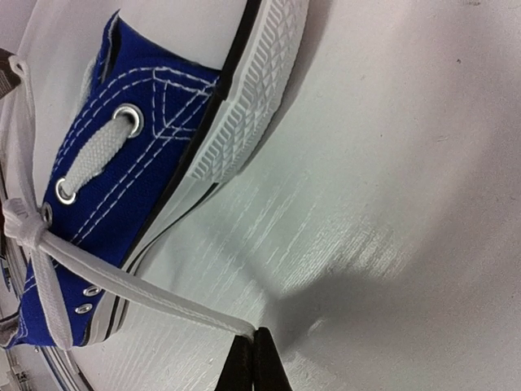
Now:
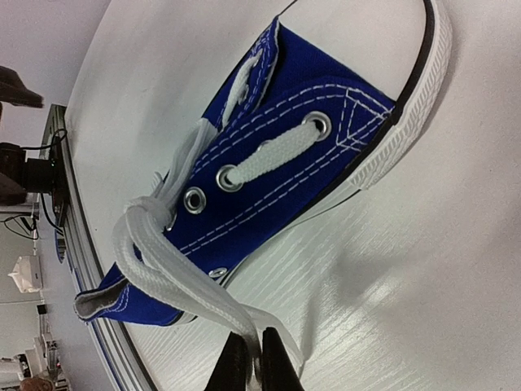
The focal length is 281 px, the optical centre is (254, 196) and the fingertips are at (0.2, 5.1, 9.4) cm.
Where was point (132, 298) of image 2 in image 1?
[27, 321]
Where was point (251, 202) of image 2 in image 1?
[87, 214]
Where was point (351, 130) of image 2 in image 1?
[167, 117]
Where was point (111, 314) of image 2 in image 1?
[24, 339]
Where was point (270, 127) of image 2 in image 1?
[87, 130]
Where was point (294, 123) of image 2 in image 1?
[103, 121]
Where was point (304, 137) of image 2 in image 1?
[112, 135]
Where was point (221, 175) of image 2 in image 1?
[59, 187]
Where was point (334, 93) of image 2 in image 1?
[139, 78]
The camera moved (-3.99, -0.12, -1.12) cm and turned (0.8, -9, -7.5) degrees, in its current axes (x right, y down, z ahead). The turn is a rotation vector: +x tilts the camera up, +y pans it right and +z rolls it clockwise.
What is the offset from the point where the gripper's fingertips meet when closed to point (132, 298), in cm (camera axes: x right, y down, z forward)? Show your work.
Match in image 1: (27, 321)
Lens distortion: too large to triangulate
Depth by eye ≈ 12.3 cm
Right of the camera ≈ -6.0 cm
Down from the camera ≈ 5.0 cm
From the fingertips = (right, down, depth) - fingertips = (-6.0, 5.0, 12.3) - (0.2, 5.1, 9.4) = (-6.2, -0.1, 2.9) cm
Would the fingertips close on that exact spot? no
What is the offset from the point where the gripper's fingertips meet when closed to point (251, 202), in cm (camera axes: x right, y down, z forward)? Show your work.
Match in image 1: (87, 214)
Lens distortion: too large to triangulate
Depth by eye ≈ 9.8 cm
Right of the camera = (x - centre x) * depth / focal length = (251 - 254) * 9.8 / 281 = -0.1 cm
Down from the camera = (y - centre y) * depth / focal length = (202 - 196) * 9.8 / 281 = 0.2 cm
From the fingertips = (right, down, depth) - fingertips = (-0.1, 0.2, 9.8) - (0.2, 5.1, 9.4) = (-0.3, -4.9, 0.4) cm
Would the fingertips close on that exact spot? no
